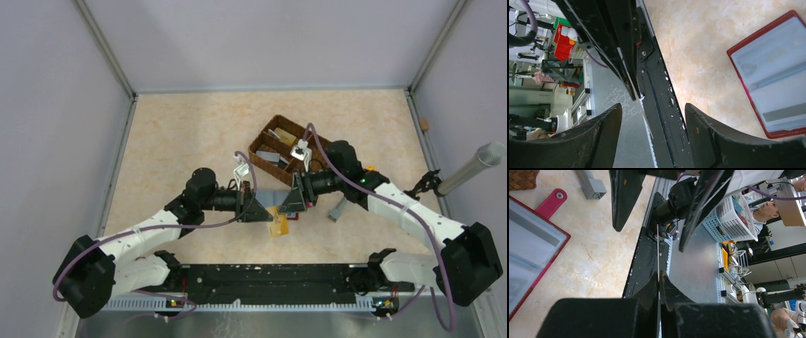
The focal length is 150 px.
Is the gripper going to be short of the dark red card holder at (770, 75) even after moving 4.2 cm in the direction it points? Answer: yep
Say whether the arm needs to shift left or right to align with the dark red card holder at (770, 75). Answer: right
